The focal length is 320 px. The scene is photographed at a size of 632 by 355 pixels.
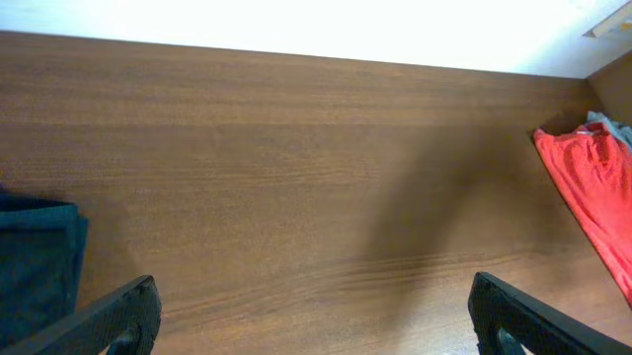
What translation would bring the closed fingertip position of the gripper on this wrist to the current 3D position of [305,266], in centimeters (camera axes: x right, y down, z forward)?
(-1.5, 8.7, 34.2)

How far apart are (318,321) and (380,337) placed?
0.299 feet

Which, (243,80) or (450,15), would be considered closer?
(243,80)

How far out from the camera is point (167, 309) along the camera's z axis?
14.52 inches

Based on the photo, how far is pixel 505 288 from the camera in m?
0.08

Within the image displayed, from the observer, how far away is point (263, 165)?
1.558ft

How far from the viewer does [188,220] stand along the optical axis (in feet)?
1.35

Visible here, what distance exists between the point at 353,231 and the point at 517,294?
40.5 centimetres

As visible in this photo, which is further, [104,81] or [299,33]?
[299,33]

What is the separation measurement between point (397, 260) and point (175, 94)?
0.42m

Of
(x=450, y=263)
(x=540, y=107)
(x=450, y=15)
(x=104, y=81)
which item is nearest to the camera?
(x=104, y=81)

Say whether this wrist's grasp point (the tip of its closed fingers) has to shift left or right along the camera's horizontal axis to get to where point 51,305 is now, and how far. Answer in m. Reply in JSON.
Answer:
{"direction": "left", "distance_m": 0.240}

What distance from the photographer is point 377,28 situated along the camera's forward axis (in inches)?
22.05

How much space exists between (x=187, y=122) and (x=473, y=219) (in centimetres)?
49.6

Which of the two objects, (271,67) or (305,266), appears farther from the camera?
(271,67)

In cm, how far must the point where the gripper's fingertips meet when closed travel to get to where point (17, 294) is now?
32.9

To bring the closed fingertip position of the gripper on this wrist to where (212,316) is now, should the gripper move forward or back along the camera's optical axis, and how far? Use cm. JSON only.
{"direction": "forward", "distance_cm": 28.5}

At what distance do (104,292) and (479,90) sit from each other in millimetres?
762

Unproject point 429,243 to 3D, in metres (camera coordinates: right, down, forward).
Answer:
(0.179, 0.104, 0.514)

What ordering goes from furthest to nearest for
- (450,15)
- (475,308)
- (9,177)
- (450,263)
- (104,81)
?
(450,15) > (450,263) > (104,81) > (9,177) > (475,308)

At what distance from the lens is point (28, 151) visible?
38.6 centimetres

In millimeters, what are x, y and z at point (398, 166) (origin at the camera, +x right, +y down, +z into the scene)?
(139, -21, 552)

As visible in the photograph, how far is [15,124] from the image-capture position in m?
0.39

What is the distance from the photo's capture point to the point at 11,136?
15.20 inches

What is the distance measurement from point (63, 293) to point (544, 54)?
3.121 feet

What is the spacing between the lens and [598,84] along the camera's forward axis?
84.3 centimetres

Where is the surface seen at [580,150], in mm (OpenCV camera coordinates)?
(562, -60, 680)
